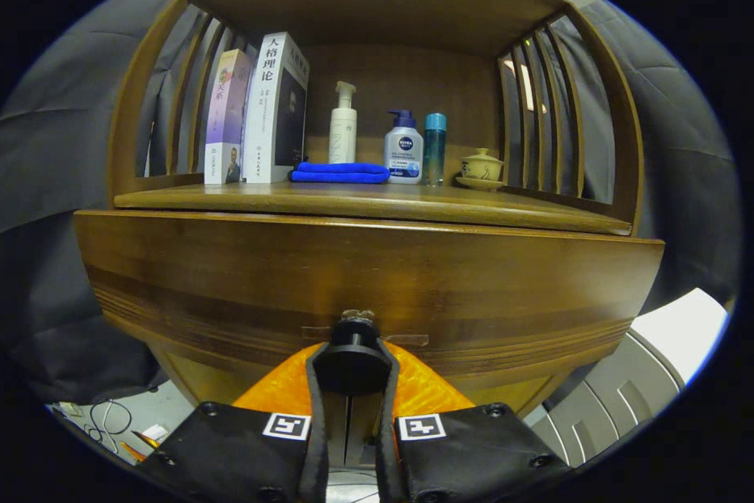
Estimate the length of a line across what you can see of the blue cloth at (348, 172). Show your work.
True size ~ 13.1 cm
Endpoints: (292, 171), (389, 174)
Size in pixels = sqrt((389 - 292)**2 + (174 - 171)**2) = 97 px
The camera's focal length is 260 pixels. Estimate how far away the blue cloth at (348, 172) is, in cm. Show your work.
Distance from the camera = focal length * true size / size in pixels = 260 * 13.1 / 97 = 35.1 cm
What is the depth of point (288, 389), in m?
0.092
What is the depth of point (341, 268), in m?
0.150
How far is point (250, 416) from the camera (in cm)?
6.5
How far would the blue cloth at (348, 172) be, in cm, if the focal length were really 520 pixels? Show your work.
Distance from the camera = focal length * true size / size in pixels = 520 * 13.1 / 97 = 70.2 cm
